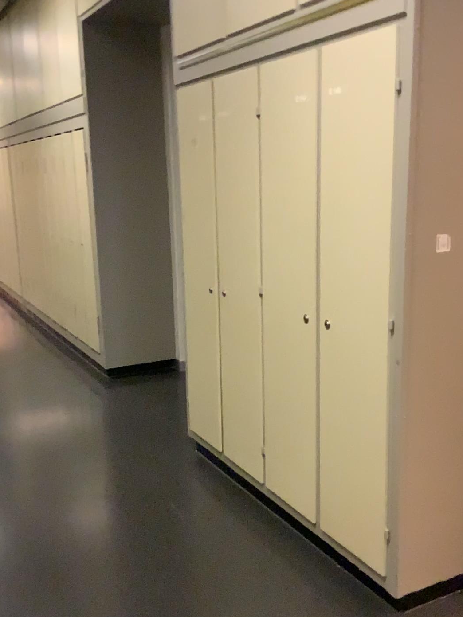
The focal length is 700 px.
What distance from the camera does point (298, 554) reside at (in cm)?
268

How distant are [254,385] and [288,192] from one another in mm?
847

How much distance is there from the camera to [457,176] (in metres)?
2.08

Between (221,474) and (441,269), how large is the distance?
1746 millimetres

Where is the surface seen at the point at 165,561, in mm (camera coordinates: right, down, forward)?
(-251, 956, 2650)

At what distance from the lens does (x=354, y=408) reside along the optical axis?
7.57 feet

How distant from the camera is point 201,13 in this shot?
3007 millimetres

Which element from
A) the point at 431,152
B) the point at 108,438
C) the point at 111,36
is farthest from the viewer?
the point at 111,36

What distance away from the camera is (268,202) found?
2.69m

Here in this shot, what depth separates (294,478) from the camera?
2.74 m

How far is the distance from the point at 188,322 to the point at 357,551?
4.59 ft

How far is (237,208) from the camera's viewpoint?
9.57 ft

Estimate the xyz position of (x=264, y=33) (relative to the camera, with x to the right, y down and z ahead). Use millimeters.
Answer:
(122, -1003, 2585)

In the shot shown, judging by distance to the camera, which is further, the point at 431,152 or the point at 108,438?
the point at 108,438

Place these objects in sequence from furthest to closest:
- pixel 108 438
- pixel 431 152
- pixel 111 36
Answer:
pixel 111 36, pixel 108 438, pixel 431 152

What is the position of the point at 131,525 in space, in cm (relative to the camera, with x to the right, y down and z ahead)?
(-42, 90, 293)

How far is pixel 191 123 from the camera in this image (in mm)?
3135

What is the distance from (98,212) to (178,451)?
6.38 ft

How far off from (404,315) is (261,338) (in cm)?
87

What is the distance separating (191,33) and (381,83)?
4.26ft

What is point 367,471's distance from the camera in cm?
229
